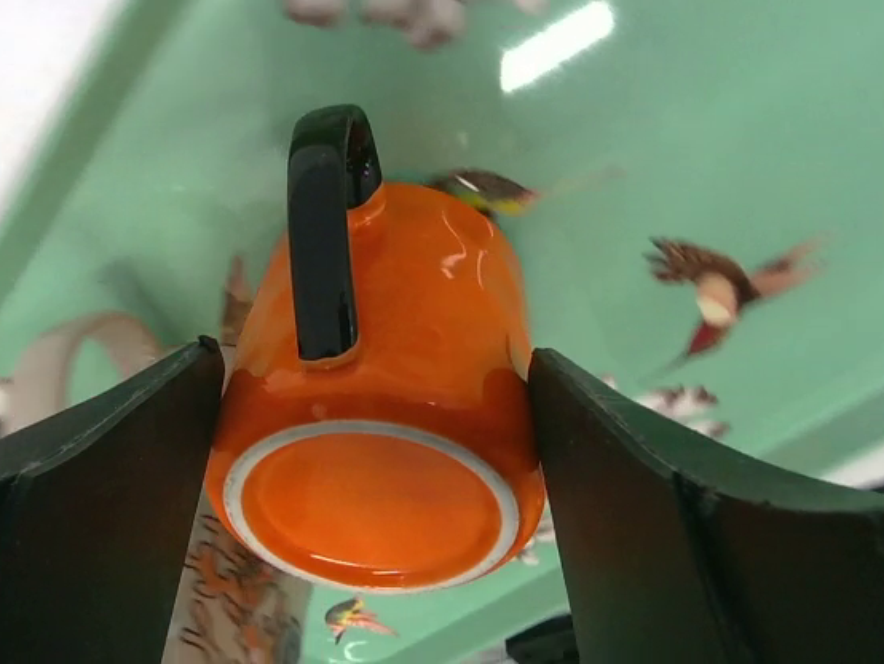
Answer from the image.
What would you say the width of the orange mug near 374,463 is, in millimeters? about 64 mm
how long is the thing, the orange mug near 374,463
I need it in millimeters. about 104 mm
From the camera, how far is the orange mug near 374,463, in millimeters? about 131 mm
